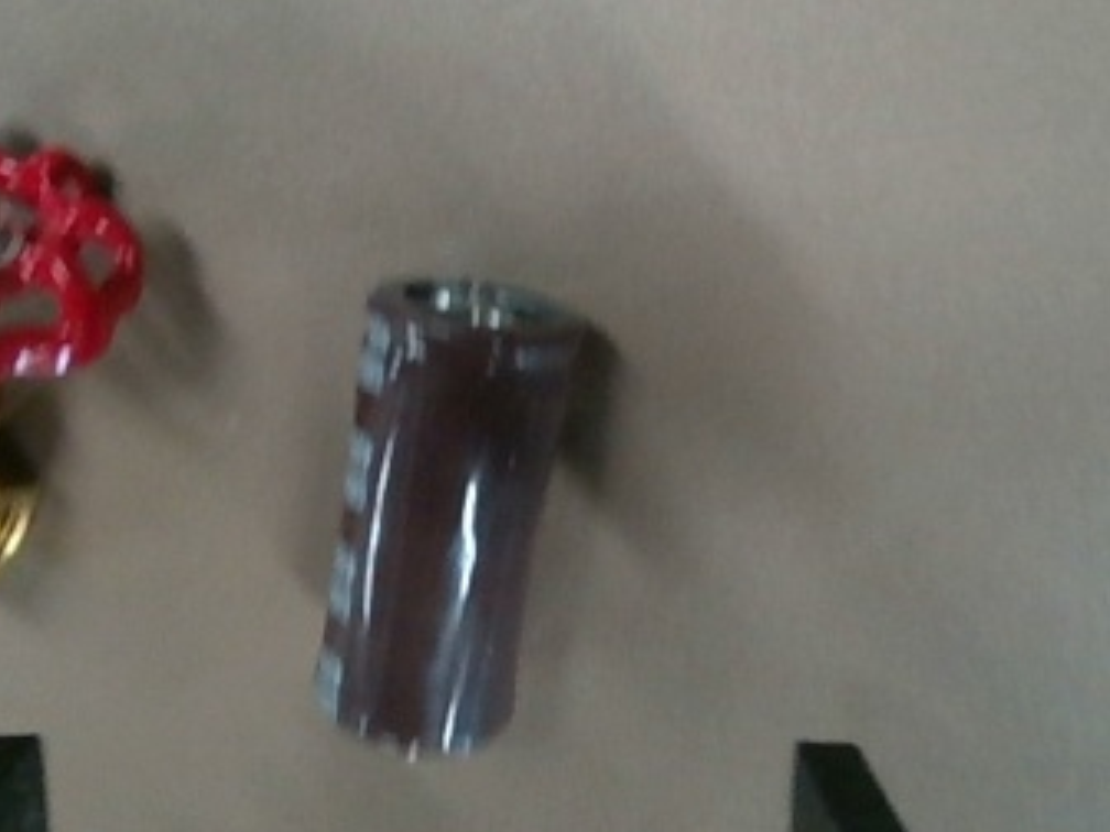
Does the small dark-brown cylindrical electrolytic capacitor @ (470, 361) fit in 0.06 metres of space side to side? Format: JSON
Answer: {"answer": true}
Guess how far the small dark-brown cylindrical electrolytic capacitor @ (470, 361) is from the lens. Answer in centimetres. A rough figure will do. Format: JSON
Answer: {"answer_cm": 17}
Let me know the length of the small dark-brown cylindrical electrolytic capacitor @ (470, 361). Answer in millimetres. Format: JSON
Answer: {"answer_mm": 67}
